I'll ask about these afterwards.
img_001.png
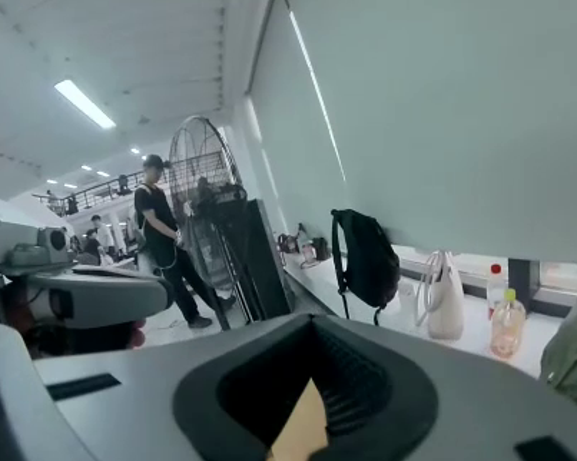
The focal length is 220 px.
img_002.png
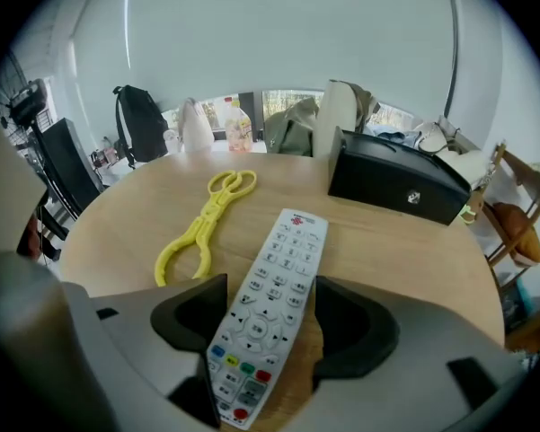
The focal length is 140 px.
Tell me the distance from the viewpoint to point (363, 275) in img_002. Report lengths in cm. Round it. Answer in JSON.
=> {"estimate_cm": 11}
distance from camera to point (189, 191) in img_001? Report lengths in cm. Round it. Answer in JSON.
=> {"estimate_cm": 93}
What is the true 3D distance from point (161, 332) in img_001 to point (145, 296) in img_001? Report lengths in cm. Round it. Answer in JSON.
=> {"estimate_cm": 264}
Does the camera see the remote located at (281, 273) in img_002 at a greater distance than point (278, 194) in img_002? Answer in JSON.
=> {"estimate": false}
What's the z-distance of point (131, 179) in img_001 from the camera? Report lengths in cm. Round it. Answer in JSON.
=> {"estimate_cm": 378}
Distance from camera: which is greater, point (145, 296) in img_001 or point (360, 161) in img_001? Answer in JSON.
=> {"estimate": "point (360, 161) in img_001"}
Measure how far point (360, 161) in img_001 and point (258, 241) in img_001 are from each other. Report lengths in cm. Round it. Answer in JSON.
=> {"estimate_cm": 112}
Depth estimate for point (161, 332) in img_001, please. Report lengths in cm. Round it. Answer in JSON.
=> {"estimate_cm": 216}
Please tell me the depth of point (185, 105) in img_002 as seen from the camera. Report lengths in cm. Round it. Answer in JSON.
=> {"estimate_cm": 36}
